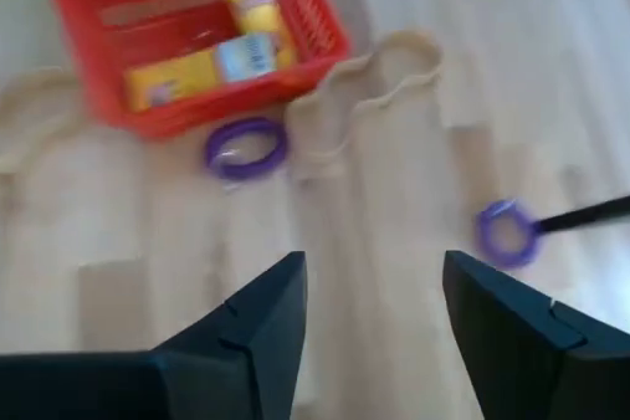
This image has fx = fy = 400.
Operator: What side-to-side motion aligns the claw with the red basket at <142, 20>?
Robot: The lateral shift required before the jaws line up with the red basket at <142, 20> is 15.5 cm to the left.
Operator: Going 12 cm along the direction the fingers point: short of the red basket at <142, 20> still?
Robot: yes
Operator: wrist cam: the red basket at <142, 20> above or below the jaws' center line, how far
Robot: In the wrist view, the vertical jog that puts the tool tip in line with the red basket at <142, 20> is 7.3 cm up.
